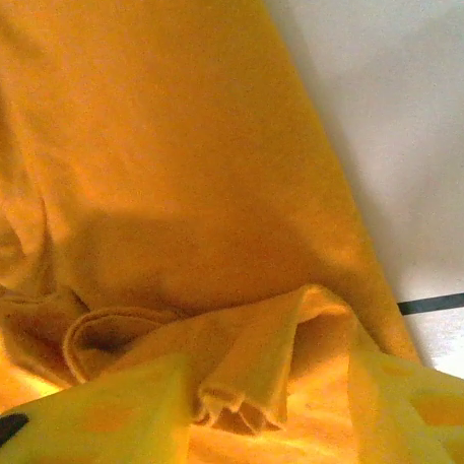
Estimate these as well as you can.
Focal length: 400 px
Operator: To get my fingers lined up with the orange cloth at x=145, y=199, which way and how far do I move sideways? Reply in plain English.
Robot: 1.4 inches to the left to line up with the orange cloth.
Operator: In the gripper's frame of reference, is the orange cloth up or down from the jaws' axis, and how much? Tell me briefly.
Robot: 1.0 inches up in the wrist view.
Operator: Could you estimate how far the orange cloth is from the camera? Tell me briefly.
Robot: I'd estimate 4.7 inches.
